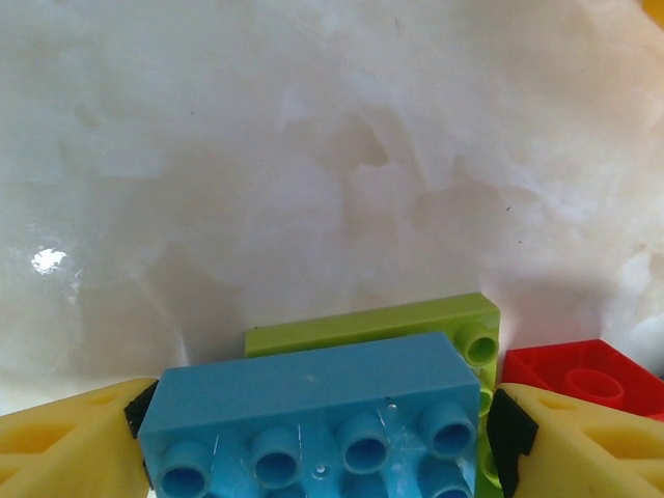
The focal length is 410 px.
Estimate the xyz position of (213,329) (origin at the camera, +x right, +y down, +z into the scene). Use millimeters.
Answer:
(-27, 19, 100)

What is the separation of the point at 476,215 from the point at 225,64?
0.068m

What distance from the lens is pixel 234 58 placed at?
81 millimetres

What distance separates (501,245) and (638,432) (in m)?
0.050

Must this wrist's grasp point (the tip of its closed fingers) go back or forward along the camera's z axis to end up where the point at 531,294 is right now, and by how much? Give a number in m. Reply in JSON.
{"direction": "forward", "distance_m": 0.019}

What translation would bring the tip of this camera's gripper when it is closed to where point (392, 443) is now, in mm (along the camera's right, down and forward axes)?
(12, 2, -17)

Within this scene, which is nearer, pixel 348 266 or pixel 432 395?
pixel 432 395

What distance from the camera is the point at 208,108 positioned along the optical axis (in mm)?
83

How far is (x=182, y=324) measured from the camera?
98 mm

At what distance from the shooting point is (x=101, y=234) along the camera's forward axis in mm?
88

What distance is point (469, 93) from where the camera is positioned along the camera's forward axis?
0.300ft

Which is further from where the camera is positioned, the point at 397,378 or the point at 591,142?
the point at 591,142

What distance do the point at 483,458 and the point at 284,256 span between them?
0.071 metres

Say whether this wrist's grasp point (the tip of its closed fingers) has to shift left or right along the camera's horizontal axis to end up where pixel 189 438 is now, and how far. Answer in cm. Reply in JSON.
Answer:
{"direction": "left", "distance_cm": 2.5}

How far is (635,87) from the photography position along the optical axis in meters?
0.098

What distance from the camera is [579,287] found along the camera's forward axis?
0.377 ft

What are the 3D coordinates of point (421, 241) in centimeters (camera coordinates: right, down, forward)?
(2.4, -0.3, 10.2)

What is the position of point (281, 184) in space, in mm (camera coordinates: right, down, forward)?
(-10, -15, 91)

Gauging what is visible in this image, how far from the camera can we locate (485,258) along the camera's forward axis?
0.106 meters

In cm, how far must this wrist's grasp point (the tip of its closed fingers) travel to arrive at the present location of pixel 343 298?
2.5

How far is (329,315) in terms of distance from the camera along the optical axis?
10.4 centimetres

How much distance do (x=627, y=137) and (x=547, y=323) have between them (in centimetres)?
5.3

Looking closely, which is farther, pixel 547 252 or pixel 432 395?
pixel 547 252

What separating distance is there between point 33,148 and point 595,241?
0.448ft

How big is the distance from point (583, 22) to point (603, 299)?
74 mm
